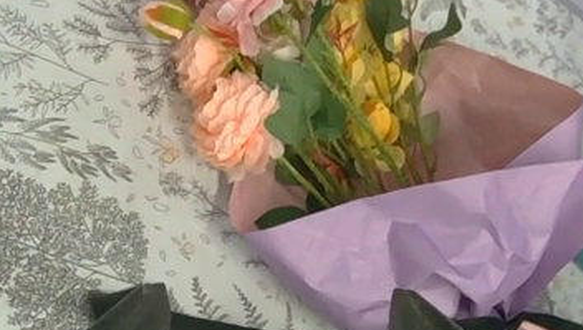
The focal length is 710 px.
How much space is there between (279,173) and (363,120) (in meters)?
0.07

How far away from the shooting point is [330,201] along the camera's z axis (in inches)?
20.26

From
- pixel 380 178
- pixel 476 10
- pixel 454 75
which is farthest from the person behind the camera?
pixel 476 10

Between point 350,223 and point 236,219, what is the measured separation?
2.96 inches

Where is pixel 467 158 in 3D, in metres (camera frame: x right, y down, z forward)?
(0.145, -0.005, 0.586)

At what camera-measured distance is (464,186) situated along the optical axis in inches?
17.44

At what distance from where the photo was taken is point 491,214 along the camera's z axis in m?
0.45

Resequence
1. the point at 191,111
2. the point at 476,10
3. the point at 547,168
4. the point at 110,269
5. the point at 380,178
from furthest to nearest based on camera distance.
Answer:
the point at 476,10 → the point at 380,178 → the point at 191,111 → the point at 547,168 → the point at 110,269

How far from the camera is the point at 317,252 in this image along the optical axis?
0.44m

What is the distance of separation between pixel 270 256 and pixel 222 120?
0.09 metres

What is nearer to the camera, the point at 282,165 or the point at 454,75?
the point at 282,165

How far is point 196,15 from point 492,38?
36.2 centimetres

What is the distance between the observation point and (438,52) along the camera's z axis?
23.99 inches

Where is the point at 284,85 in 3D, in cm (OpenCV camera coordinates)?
(-0.5, -5.2, 48.4)

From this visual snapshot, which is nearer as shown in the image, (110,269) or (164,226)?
(110,269)

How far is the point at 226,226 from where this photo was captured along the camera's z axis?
481 millimetres

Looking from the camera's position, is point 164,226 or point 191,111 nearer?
point 164,226

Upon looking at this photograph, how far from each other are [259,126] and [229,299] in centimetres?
11.4

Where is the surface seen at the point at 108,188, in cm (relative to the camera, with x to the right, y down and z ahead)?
(-11.3, 1.5, 44.3)

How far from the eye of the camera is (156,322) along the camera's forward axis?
13.7 centimetres

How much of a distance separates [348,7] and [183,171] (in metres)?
0.18

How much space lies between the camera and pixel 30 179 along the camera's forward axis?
0.42 m

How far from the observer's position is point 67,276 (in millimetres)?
409
